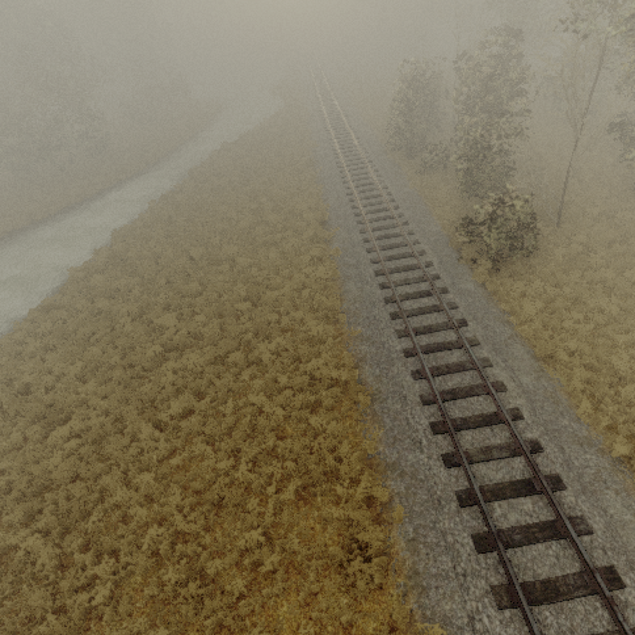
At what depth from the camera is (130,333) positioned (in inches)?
731

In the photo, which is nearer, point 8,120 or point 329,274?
point 329,274

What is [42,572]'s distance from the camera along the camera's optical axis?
1089 centimetres

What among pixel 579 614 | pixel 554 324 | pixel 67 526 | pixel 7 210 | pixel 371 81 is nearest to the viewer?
pixel 579 614

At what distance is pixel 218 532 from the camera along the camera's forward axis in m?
11.1

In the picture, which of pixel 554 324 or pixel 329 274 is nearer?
pixel 554 324

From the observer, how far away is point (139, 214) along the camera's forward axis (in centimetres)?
2794

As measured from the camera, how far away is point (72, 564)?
1128 cm

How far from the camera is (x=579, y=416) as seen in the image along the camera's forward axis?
1161 cm

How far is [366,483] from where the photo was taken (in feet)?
36.7

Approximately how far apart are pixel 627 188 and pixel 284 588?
938 inches

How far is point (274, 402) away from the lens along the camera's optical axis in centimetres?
1401

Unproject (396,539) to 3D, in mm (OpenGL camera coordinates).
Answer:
(1843, -5088, -10104)

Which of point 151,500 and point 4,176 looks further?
point 4,176

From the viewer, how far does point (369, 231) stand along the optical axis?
817 inches

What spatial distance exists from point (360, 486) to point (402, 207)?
15615 mm

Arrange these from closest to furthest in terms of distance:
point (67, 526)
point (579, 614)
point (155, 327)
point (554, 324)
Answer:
point (579, 614)
point (67, 526)
point (554, 324)
point (155, 327)

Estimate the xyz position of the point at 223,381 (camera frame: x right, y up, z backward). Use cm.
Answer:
(-327, -216, -1491)

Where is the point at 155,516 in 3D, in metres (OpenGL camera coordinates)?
(-4.40, -5.35, -11.91)

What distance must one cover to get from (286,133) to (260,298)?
25895 millimetres

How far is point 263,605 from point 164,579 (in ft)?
7.70
